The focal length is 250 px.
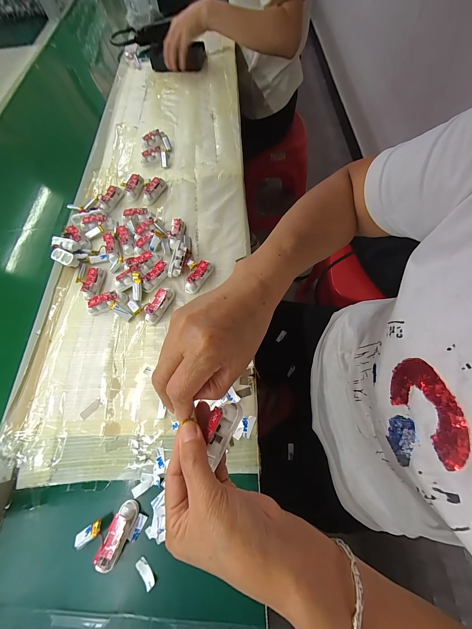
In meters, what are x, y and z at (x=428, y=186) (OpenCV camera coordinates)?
(0.167, -0.111, 0.213)

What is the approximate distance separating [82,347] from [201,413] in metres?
0.247

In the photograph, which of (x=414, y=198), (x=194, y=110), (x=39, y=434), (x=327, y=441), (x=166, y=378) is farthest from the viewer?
(x=194, y=110)

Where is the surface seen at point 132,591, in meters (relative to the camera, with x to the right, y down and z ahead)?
(-0.106, 0.284, 0.251)

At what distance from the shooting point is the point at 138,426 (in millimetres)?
315

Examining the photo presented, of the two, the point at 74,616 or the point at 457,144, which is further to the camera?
the point at 74,616

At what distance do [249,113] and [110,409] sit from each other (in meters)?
1.041

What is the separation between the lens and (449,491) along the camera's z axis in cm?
20.7

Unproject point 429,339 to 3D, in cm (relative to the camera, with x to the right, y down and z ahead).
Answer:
(17.6, 2.3, 22.2)

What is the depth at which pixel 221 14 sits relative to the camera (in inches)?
23.41

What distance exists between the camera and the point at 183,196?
478 mm

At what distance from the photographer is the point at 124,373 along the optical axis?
1.136ft

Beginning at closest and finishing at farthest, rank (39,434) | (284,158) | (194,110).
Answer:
(39,434)
(194,110)
(284,158)

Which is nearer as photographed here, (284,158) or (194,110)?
(194,110)

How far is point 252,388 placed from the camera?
32.6 centimetres

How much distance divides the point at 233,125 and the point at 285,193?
1047 mm

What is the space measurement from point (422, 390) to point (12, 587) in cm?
46.5

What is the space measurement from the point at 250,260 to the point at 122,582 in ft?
1.174

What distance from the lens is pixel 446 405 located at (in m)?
0.209

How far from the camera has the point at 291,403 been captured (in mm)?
613

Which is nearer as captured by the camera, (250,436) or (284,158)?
(250,436)

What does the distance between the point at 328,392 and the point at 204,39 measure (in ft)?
3.249

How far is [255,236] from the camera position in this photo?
49.79 inches
